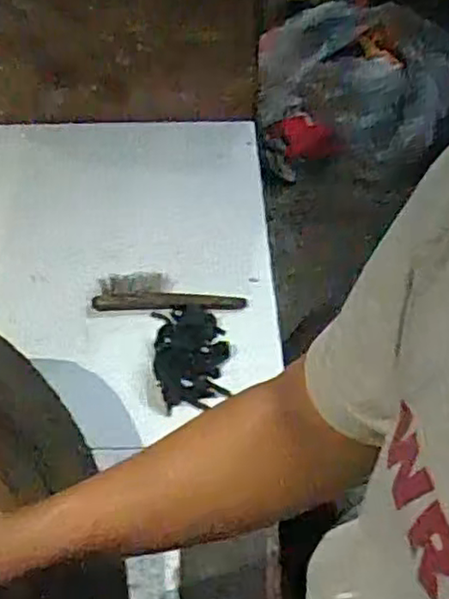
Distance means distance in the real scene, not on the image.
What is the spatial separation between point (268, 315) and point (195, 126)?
1.306 feet

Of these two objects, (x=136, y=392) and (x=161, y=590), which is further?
(x=136, y=392)

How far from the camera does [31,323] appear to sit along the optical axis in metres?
0.881

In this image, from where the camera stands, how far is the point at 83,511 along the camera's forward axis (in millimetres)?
443

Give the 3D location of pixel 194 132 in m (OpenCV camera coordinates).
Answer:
(-0.052, -0.277, 1.125)

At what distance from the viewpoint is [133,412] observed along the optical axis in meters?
0.824

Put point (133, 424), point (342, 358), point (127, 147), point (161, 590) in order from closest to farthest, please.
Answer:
point (342, 358) < point (161, 590) < point (133, 424) < point (127, 147)

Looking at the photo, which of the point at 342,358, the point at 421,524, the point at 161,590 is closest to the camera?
the point at 421,524

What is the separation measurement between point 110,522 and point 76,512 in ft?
0.076

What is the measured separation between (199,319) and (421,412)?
62.7 centimetres

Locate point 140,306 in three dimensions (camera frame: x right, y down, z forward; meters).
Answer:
(-0.115, 0.009, 0.905)

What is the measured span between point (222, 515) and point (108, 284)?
0.513 m

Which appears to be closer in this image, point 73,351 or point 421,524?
point 421,524

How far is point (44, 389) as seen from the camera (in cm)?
61.6

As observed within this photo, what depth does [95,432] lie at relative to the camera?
0.799 metres

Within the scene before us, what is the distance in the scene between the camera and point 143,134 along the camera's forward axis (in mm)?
1130

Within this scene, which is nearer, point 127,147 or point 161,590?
point 161,590

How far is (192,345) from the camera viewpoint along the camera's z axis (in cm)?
87.8

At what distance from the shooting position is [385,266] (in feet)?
1.096

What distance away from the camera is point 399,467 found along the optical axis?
29.4 centimetres

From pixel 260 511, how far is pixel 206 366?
424mm

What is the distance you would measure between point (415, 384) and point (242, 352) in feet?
1.939

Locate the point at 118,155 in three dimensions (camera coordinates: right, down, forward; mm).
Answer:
(-176, -237, 1108)
